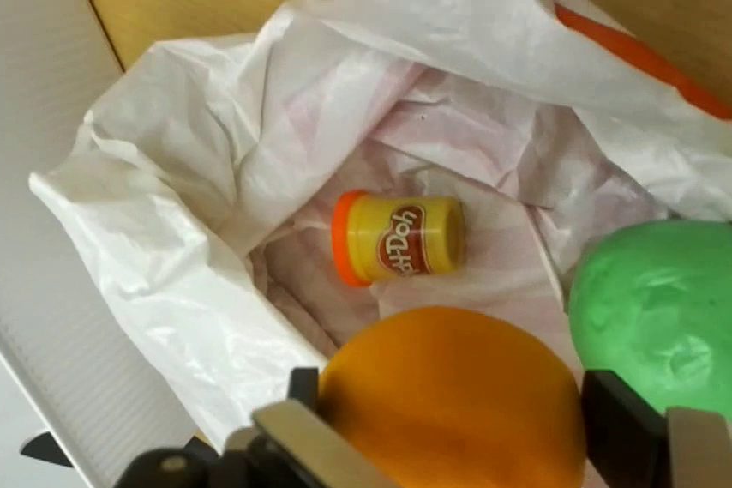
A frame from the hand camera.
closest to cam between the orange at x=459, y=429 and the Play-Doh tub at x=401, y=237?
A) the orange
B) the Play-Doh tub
A)
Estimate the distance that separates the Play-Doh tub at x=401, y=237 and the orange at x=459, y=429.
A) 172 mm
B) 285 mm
A)
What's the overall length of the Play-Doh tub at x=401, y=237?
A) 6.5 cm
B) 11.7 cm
A)
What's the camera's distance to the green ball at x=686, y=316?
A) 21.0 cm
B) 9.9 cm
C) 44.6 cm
A)
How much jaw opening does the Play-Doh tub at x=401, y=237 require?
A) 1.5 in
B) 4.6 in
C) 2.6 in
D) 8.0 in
A)
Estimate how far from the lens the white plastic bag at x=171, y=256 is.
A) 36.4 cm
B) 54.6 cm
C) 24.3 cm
C)
